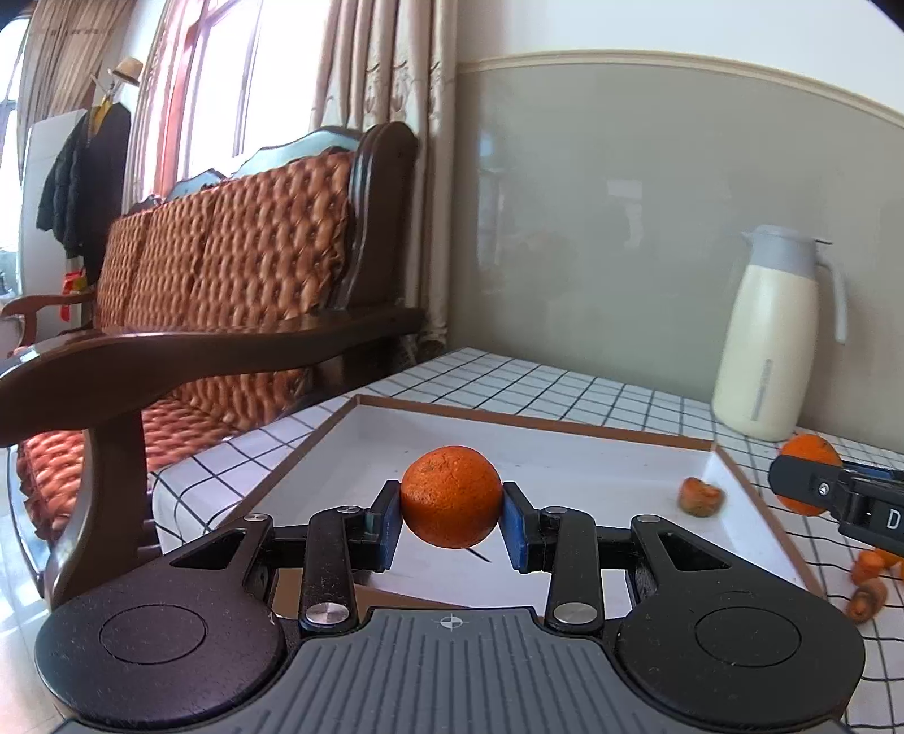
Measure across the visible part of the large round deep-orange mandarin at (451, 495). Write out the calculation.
Real size ≈ 3.4 cm
Edges: (451, 446), (451, 547)
Size in the image = 547 - 446 = 101 px
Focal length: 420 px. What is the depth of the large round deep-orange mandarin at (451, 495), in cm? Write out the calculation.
Depth = focal length × real size / size in the image = 420 × 3.4 / 101 = 14.1 cm
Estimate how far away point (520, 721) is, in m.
0.04
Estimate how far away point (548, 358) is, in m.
0.71
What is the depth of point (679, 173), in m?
0.52
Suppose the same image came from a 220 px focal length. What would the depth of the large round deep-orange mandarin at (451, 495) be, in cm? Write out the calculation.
Depth = focal length × real size / size in the image = 220 × 3.4 / 101 = 7.4 cm
